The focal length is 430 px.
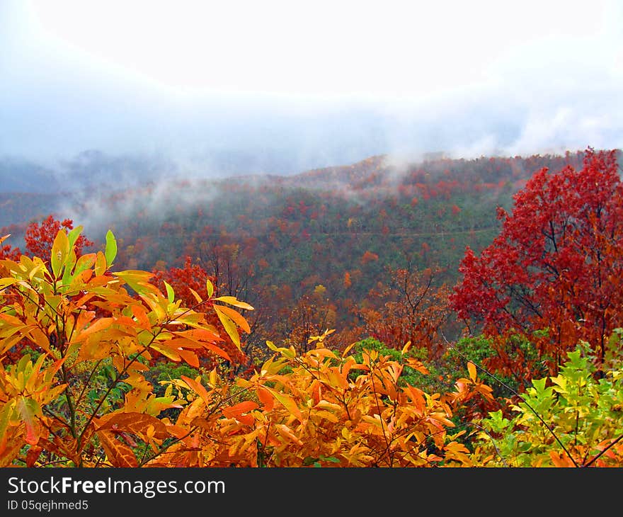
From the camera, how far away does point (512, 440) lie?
1705 millimetres

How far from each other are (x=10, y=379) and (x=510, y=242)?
9.27 m

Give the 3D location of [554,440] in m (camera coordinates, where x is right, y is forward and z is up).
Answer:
(0.92, 1.63, -0.69)

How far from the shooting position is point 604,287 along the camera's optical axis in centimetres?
511

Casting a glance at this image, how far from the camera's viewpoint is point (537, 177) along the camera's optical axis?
343 inches

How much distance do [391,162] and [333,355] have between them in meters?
66.4

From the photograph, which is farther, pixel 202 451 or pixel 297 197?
pixel 297 197

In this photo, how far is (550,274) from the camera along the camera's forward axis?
825 cm

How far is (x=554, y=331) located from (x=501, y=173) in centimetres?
5189

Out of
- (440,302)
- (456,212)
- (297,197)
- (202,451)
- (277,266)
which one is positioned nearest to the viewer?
(202,451)

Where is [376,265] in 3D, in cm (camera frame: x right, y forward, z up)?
(519, 3456, -54)

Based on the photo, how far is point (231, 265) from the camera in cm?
1268

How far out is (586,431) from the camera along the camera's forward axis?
1.63 m

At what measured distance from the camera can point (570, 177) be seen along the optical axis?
28.2 ft

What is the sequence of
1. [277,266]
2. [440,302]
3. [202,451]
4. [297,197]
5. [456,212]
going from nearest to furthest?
[202,451], [440,302], [277,266], [456,212], [297,197]

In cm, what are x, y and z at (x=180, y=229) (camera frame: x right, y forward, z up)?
(-1357, 4453, 304)

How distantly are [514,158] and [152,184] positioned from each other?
4926cm

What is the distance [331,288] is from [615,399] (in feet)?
96.7

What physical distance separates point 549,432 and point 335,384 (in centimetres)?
93

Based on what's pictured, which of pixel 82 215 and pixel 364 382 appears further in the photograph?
pixel 82 215

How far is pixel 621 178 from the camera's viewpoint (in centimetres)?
866

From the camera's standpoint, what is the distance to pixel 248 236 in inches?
1606

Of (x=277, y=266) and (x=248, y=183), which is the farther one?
(x=248, y=183)
